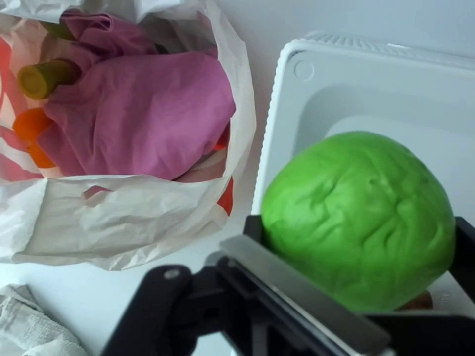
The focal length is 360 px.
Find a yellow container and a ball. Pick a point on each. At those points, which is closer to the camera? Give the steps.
Yellow container: pixel (42, 81), depth: about 41.6 cm
Ball: pixel (358, 213), depth: about 12.1 cm
Comparison: 12.1 < 41.6
Answer: ball
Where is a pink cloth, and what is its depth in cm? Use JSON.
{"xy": [151, 109], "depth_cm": 40.6}
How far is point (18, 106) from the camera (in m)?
0.475
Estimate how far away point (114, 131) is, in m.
0.405
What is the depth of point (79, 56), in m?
0.422
